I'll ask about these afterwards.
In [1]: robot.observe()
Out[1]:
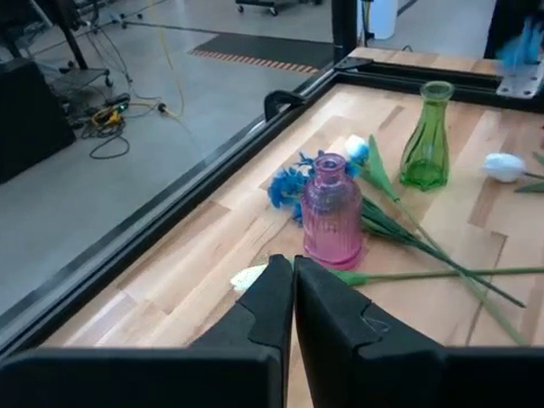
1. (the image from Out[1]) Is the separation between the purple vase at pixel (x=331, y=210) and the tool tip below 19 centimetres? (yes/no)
No.
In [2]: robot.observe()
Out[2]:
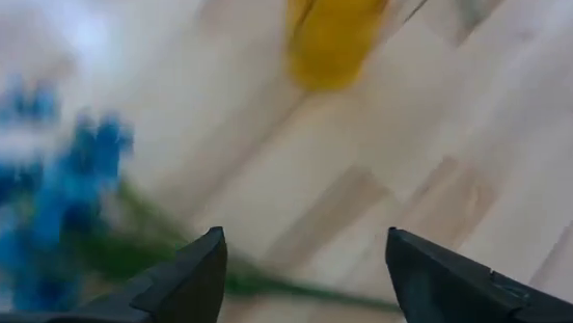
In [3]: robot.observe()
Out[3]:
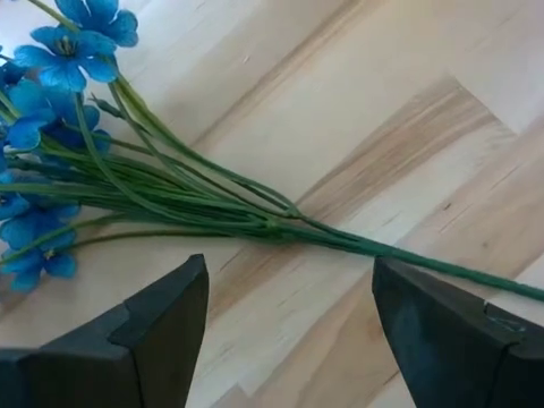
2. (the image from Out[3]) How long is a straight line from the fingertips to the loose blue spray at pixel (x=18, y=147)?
About 12.0 centimetres.
